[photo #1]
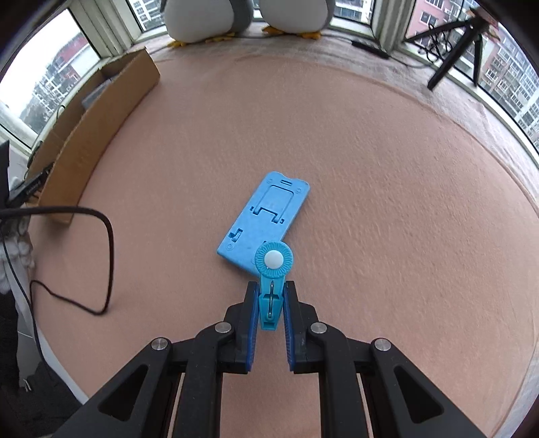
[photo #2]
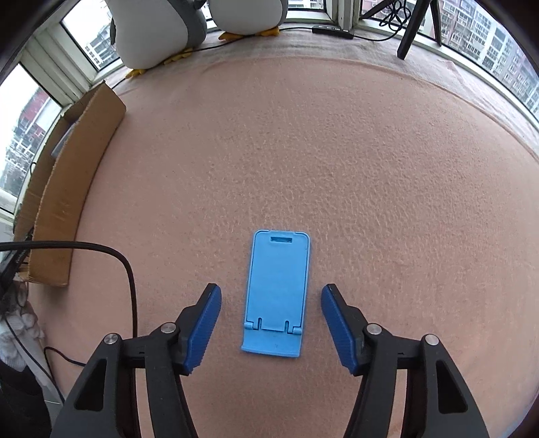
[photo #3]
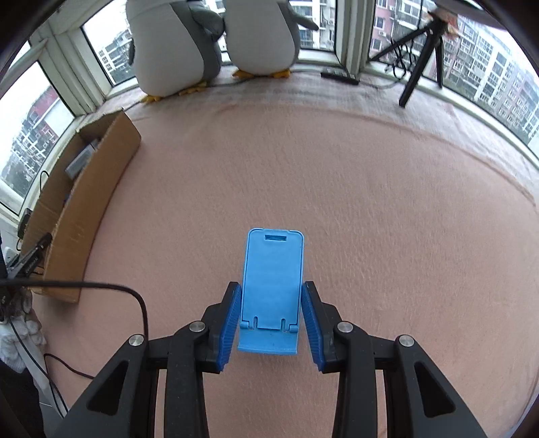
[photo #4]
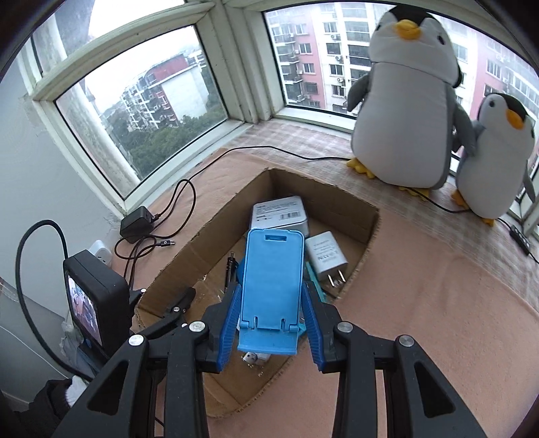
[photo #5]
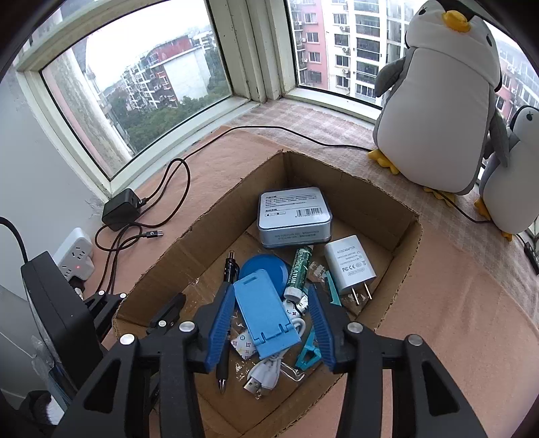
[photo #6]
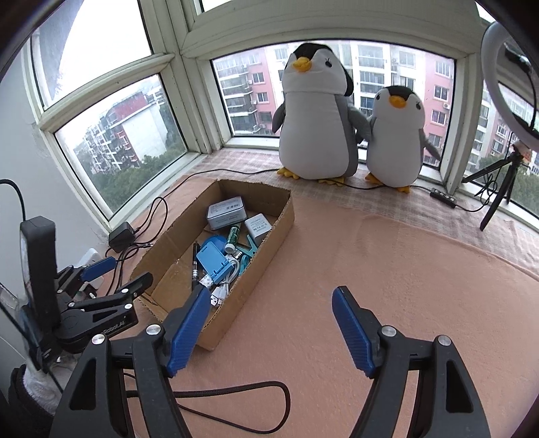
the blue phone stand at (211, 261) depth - 31 centimetres.
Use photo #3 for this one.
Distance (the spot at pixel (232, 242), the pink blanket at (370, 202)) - 14 centimetres.
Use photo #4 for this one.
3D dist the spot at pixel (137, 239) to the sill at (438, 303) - 50 centimetres.
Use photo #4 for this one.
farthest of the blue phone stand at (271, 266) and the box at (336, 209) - The box.
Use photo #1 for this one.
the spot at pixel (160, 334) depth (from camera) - 14 centimetres.
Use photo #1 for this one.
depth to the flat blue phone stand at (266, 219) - 14 centimetres.
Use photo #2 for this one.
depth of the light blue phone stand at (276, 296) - 12 centimetres.
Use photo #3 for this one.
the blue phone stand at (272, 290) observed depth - 11 centimetres.
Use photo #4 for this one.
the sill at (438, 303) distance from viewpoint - 18 centimetres.
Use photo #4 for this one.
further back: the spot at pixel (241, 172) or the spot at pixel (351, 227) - The spot at pixel (241, 172).
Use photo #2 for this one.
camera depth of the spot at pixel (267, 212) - 14 centimetres.
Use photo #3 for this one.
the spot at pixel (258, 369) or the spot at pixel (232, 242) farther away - The spot at pixel (232, 242).
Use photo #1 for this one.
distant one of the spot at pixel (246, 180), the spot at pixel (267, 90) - The spot at pixel (267, 90).
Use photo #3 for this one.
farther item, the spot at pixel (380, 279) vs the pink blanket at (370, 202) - The pink blanket at (370, 202).
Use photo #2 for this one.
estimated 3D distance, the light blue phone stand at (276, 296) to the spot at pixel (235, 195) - 8 centimetres.
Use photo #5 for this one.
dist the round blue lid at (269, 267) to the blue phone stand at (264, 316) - 5 centimetres.
